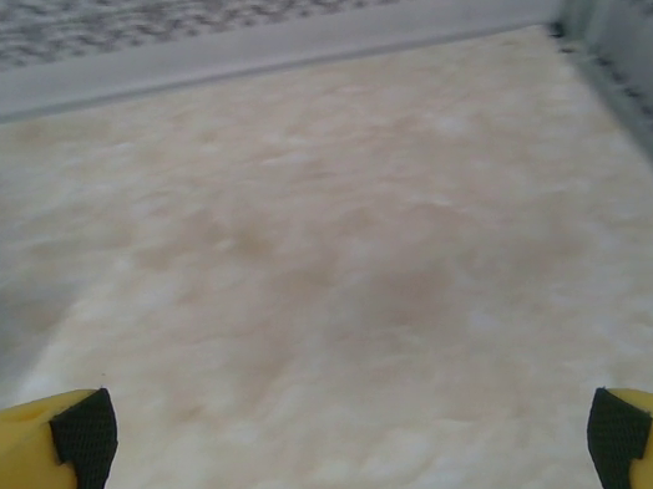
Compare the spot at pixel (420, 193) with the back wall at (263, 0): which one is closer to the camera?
spot at pixel (420, 193)
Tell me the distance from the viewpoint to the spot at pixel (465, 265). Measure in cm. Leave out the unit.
35.7
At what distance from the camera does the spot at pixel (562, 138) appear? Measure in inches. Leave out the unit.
16.6
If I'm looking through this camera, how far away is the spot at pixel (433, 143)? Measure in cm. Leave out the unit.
43.4
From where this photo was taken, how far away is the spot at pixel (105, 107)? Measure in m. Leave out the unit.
0.516
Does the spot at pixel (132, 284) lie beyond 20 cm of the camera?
yep
